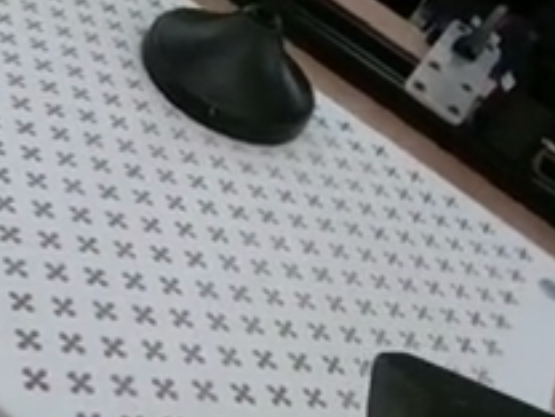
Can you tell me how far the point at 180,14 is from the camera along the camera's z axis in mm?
325

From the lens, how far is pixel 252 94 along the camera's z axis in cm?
30.8

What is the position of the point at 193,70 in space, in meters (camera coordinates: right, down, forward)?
(-0.030, -0.048, 0.302)

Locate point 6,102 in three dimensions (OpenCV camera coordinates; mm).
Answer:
(-82, -33, 255)

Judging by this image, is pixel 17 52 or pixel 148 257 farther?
pixel 17 52

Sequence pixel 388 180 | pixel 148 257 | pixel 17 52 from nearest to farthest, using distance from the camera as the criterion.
pixel 148 257 < pixel 17 52 < pixel 388 180

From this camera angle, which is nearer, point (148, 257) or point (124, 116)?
point (148, 257)

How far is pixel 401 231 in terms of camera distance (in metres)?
0.318

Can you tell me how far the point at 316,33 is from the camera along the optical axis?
2.334ft

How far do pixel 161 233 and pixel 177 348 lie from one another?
4.2cm

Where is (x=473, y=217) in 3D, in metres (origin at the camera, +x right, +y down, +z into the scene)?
(0.070, 0.004, 0.349)

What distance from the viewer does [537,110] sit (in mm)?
695

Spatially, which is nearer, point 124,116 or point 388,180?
point 124,116

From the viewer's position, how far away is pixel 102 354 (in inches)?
8.14

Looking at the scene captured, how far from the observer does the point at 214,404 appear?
215mm

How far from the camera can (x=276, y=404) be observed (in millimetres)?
226

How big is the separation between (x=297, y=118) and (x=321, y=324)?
91 mm

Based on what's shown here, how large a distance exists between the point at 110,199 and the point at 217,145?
5.9 centimetres

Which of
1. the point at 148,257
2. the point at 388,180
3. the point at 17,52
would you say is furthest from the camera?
the point at 388,180

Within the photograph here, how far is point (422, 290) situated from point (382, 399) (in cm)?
19.3

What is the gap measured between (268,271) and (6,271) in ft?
0.279

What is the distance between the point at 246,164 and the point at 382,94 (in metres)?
0.428

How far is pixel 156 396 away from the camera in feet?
0.677
